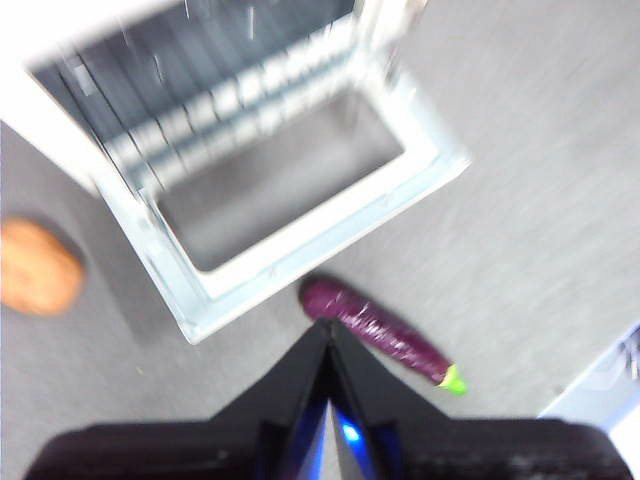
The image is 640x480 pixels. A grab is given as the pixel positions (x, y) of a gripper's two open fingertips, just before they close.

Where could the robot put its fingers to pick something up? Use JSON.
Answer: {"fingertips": [[373, 363], [399, 308]]}

